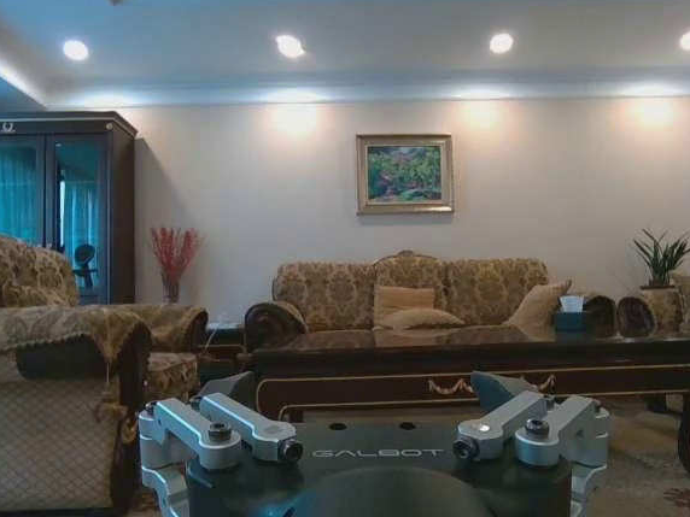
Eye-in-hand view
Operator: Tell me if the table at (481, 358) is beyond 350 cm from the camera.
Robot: no
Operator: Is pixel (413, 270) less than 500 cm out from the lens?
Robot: yes
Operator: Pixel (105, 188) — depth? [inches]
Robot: about 135.0 in
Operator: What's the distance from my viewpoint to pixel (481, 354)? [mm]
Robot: about 1669 mm
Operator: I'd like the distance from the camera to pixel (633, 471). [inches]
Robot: about 69.9 in
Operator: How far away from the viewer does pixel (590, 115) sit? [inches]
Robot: about 159.9 in
